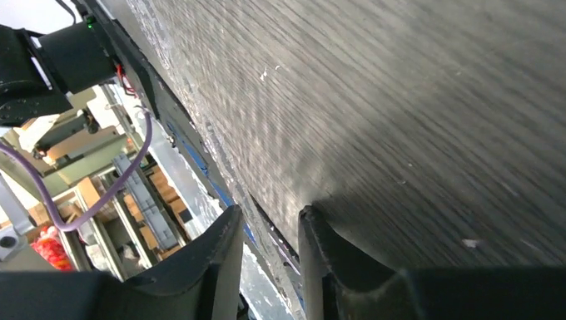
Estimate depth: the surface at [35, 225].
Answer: Somewhere near 28.1 in.
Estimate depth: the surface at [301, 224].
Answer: Somewhere near 5.0 in.
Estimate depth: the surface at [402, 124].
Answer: Somewhere near 2.9 in.
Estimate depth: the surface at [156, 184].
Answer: Somewhere near 151.1 in.
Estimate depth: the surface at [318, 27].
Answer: Somewhere near 3.2 in.
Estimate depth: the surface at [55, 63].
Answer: Somewhere near 13.6 in.
